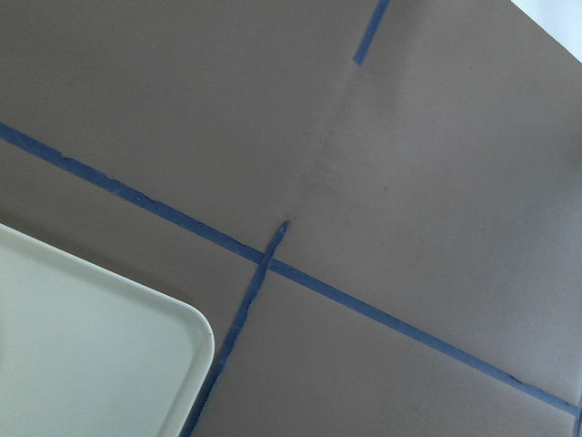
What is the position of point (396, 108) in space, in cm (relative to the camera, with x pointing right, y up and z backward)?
(10.1, 10.9, -41.0)

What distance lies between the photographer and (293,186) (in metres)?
0.360

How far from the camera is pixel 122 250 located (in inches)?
11.93

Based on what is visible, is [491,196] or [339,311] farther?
[491,196]

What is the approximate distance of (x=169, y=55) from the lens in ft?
1.091

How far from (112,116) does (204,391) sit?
0.701ft

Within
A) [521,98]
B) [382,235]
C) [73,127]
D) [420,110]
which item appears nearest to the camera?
[73,127]

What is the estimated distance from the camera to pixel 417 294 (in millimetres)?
396

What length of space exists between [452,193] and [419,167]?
0.046 meters

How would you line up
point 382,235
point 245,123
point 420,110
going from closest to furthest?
point 245,123 < point 382,235 < point 420,110

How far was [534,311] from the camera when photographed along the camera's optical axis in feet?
1.478

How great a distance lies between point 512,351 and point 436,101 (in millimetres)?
268

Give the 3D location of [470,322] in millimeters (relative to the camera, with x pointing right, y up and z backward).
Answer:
(176, -100, -416)

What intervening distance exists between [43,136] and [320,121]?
217mm

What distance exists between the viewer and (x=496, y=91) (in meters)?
0.465

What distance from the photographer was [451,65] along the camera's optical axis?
1.456 ft

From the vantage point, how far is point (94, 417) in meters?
0.282

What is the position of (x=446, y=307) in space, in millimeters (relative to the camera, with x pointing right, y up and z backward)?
(149, -83, -407)

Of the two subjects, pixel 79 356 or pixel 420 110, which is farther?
pixel 420 110

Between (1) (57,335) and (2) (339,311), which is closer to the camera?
(1) (57,335)

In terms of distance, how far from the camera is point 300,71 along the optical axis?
0.375 m

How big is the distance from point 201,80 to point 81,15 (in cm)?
9.6

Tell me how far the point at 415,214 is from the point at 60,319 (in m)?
0.307
